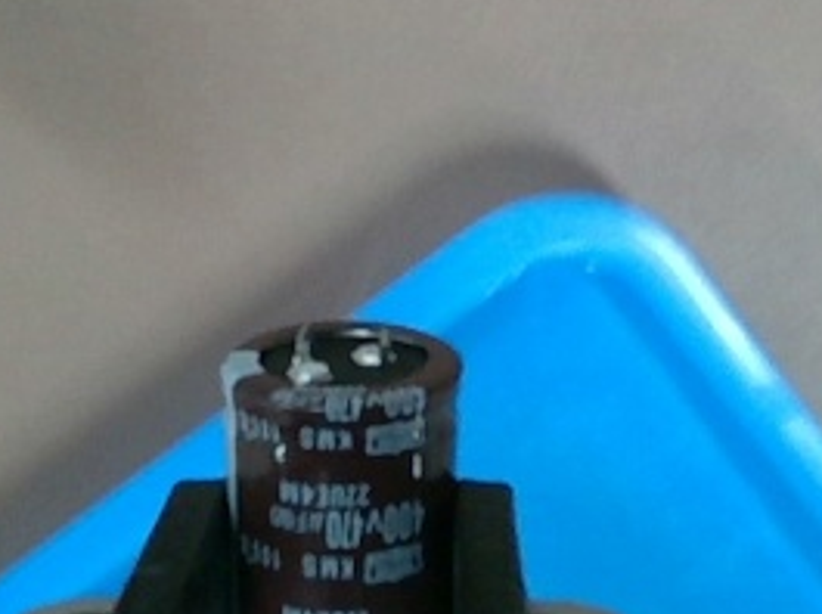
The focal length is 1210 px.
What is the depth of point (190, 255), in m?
0.310
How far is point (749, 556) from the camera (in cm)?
32.1
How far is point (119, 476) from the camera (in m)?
0.321
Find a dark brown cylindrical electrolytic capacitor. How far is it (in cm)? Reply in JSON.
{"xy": [345, 407], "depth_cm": 14.3}
